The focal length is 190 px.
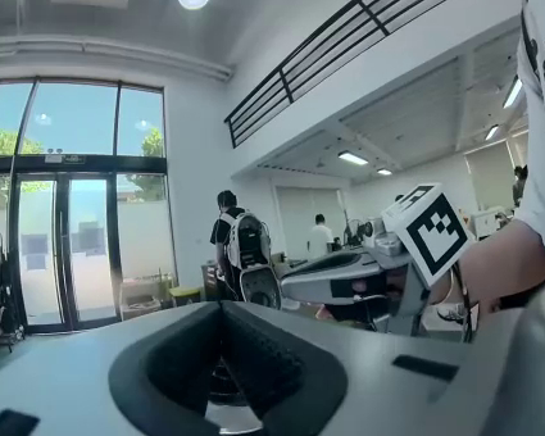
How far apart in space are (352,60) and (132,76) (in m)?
4.438

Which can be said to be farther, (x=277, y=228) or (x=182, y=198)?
(x=277, y=228)

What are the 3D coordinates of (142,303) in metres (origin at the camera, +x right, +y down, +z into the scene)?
(-1.817, 1.303, 2.290)

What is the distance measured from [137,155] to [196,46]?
3.149m

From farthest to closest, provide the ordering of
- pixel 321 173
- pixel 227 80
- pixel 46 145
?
pixel 321 173 → pixel 227 80 → pixel 46 145

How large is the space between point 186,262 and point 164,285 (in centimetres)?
60.2

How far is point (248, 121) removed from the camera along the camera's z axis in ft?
13.305

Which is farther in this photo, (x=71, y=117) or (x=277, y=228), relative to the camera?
(x=277, y=228)

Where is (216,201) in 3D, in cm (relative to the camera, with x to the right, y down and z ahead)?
(-119.6, -34.4, 400.7)

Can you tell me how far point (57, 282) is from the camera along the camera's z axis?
1.918 metres

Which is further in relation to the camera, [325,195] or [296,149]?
[325,195]

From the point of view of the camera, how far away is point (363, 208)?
730.2 cm

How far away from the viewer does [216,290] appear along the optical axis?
278.9 cm

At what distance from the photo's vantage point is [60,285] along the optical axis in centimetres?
196.2

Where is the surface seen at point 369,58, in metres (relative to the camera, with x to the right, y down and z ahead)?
(1.444, -2.082, 2.135)

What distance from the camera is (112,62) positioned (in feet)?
8.389

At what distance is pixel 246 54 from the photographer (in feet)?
12.586

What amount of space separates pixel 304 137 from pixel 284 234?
9.056ft

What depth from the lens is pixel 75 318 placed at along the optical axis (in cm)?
204.0

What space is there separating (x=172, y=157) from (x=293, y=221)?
12.116 ft

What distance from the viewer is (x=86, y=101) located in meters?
2.443

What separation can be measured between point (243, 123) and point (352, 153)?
2.620 metres

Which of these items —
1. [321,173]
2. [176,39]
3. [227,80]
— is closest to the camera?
[176,39]
